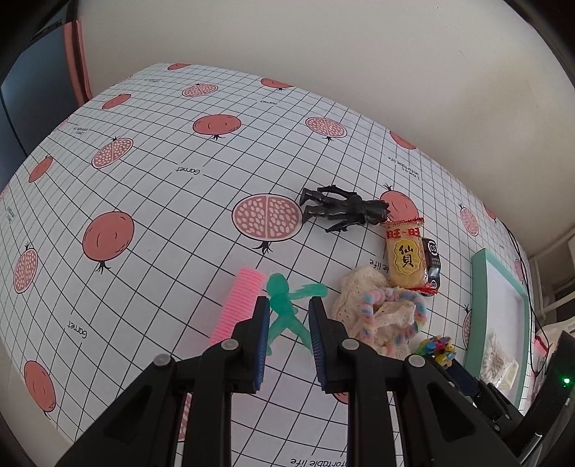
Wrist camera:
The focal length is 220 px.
### For point (144, 212) and point (196, 341), whose distance to the camera is larger?
Options: point (144, 212) | point (196, 341)
point (144, 212)

### Looking at this photo, what's the depth of point (295, 431)?
Options: 77 millimetres | 139 millimetres
139 millimetres

### How far does point (207, 148) lie from the point of view of this shot?
Options: 254 millimetres | 530 millimetres
254 millimetres

### Point (305, 191) or point (279, 57): which one is farther away from the camera?
Options: point (305, 191) | point (279, 57)
point (279, 57)

### Estimate the camera's range to point (438, 157).
Options: 219 millimetres | 1435 millimetres | 410 millimetres | 767 millimetres
410 millimetres

### Give an estimate of the distance between point (305, 191) and point (295, 431).
Options: 227 millimetres | 434 millimetres | 119 millimetres
227 millimetres

